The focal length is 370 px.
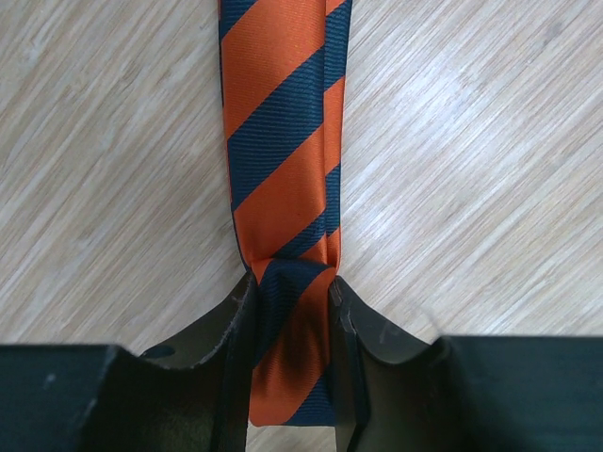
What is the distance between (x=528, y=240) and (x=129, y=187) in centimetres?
16.2

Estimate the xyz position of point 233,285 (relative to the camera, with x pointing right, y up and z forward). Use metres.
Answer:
(-0.028, -0.024, 0.152)

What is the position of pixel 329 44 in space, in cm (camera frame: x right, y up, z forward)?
(0.9, 6.4, 12.8)

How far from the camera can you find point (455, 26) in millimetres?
129

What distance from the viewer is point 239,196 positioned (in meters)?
0.14

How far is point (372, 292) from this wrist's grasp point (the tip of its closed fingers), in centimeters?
3.5

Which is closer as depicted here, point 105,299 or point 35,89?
point 35,89

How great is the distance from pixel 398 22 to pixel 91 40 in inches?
4.11

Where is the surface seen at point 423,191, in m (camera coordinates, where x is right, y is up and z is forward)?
(0.048, 0.014, 0.146)

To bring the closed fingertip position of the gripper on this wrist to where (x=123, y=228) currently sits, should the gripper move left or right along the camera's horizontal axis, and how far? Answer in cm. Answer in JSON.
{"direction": "left", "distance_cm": 6.6}

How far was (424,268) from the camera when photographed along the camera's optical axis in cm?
15.6

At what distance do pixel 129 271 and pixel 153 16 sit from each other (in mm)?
94

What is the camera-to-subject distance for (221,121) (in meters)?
0.13

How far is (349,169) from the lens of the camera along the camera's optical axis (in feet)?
0.46

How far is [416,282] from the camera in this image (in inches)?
6.19

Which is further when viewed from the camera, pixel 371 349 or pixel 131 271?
pixel 131 271

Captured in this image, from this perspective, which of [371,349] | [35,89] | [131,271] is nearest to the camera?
[371,349]

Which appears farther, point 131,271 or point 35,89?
point 131,271

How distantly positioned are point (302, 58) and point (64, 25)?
0.261 feet

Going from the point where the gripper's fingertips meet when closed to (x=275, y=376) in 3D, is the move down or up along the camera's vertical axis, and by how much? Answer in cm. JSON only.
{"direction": "down", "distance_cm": 3.7}

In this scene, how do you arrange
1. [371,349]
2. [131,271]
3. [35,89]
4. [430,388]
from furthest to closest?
[131,271], [35,89], [371,349], [430,388]

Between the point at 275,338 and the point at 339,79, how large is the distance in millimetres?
96

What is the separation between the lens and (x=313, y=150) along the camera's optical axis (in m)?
0.13

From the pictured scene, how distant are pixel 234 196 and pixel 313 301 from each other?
49mm

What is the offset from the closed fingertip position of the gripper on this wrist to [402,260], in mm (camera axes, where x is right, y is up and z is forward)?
(45, 5, 4)

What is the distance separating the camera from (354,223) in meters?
0.15

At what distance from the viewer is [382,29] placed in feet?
0.42
